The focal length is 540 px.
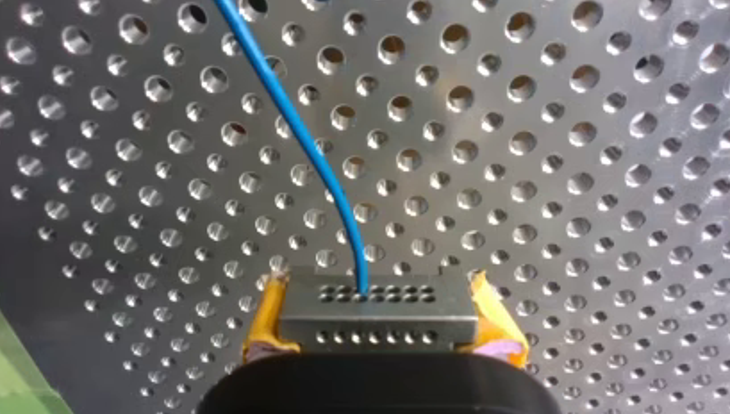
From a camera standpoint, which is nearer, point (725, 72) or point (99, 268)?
point (725, 72)

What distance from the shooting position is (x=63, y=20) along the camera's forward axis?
0.568 ft

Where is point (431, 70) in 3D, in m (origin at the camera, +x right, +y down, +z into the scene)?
(0.022, -0.045, 0.180)

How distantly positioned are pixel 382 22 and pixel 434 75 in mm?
25

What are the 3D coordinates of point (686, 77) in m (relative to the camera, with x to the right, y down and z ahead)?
(0.104, -0.042, 0.176)

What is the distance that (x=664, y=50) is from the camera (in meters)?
0.172

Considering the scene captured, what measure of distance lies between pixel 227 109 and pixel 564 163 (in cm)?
12.1

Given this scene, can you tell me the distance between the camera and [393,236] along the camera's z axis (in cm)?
21.6

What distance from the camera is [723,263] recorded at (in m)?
0.216

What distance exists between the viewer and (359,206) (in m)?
0.211

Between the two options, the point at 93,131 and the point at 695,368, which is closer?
the point at 93,131

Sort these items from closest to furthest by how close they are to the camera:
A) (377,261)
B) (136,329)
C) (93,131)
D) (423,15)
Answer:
(423,15) → (93,131) → (377,261) → (136,329)

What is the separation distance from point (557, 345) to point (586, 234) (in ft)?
0.204

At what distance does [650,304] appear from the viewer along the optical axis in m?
0.230

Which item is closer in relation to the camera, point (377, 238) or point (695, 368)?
point (377, 238)

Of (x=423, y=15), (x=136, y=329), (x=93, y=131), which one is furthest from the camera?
(x=136, y=329)

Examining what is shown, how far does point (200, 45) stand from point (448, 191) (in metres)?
0.100

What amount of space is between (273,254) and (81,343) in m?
0.113

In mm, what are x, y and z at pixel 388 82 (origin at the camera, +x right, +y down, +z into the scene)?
(8, -41, 181)

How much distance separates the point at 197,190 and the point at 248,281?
0.047 metres

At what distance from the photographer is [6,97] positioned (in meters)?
0.188

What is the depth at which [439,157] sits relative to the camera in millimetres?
195

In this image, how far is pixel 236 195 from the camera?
207 millimetres
